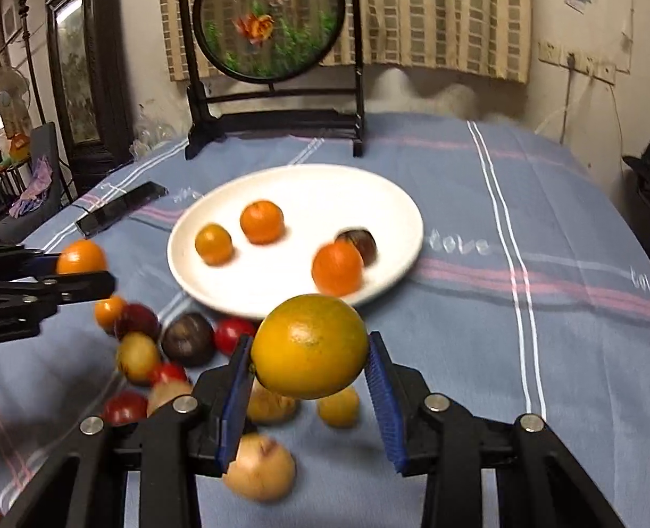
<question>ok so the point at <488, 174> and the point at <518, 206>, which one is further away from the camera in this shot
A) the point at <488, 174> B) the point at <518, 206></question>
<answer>A) the point at <488, 174></answer>
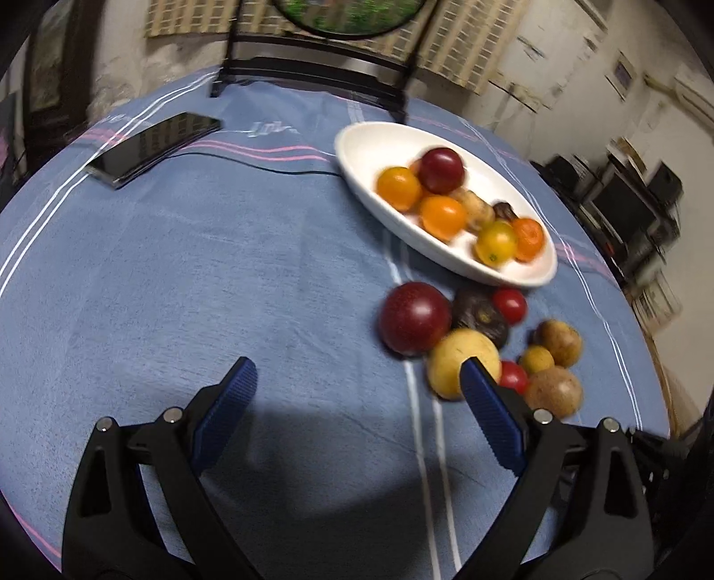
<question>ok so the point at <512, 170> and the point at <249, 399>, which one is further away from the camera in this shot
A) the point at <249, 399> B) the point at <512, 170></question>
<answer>B) the point at <512, 170></answer>
